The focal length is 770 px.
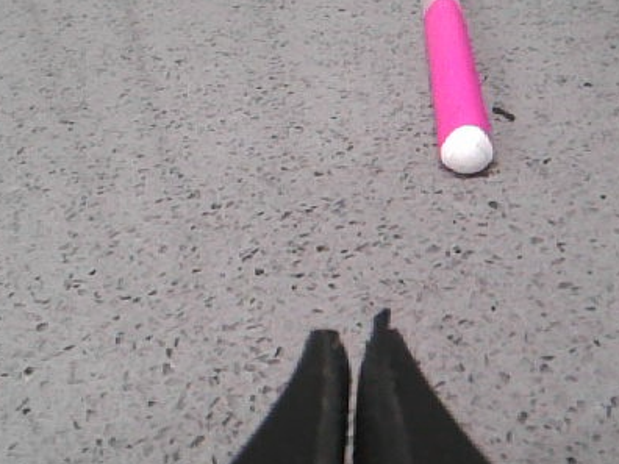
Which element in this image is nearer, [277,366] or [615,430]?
[615,430]

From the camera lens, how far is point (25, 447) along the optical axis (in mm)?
176

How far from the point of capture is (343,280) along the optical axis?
0.200 metres

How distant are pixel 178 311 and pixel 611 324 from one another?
0.105 metres

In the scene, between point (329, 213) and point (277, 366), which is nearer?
point (277, 366)

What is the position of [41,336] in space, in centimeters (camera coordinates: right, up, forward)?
(-6.7, -2.6, 20.1)

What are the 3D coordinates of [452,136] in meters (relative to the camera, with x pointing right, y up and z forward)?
(0.042, 0.028, 0.224)

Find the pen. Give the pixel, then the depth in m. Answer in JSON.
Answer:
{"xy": [457, 71], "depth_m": 0.251}

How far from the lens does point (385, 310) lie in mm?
189

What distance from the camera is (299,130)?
0.260m

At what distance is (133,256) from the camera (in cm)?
22.0

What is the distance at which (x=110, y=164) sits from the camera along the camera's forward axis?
0.849 feet

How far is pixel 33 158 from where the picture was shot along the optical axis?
0.885ft

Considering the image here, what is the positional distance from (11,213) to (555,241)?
163 millimetres

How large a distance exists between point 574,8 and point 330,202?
150 mm

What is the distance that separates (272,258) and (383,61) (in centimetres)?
11.5

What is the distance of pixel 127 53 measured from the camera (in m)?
0.328

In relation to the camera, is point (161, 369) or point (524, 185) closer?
point (161, 369)
